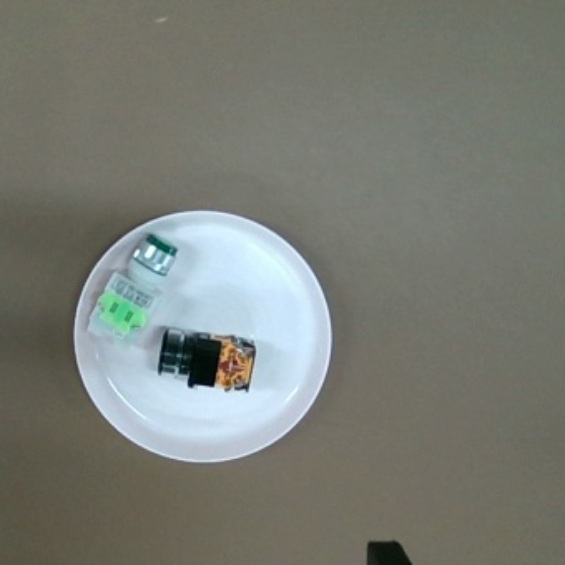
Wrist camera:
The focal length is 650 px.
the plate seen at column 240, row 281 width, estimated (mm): 183
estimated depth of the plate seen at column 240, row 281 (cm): 46.5
